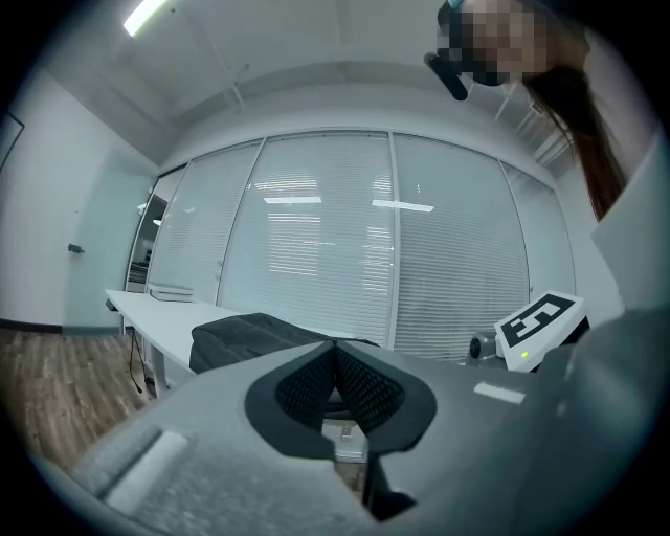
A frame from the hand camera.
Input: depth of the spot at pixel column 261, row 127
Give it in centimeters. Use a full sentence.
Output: The distance from the camera to the spot at pixel column 261, row 127 is 123.1 centimeters.
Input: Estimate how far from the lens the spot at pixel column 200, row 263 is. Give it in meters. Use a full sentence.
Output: The spot at pixel column 200, row 263 lies at roughly 0.981 meters from the camera.
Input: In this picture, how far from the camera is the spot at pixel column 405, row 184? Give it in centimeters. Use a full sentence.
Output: The spot at pixel column 405, row 184 has a depth from the camera of 96.3 centimeters.
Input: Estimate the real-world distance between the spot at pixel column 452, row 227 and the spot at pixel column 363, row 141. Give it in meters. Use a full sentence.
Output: Measured in 3D, the distance from the spot at pixel column 452, row 227 to the spot at pixel column 363, row 141 is 0.955 meters.
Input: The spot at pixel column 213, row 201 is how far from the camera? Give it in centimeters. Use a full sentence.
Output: From the viewpoint of this photo, the spot at pixel column 213, row 201 is 110.0 centimeters away.
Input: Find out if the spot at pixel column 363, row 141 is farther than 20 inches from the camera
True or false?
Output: true
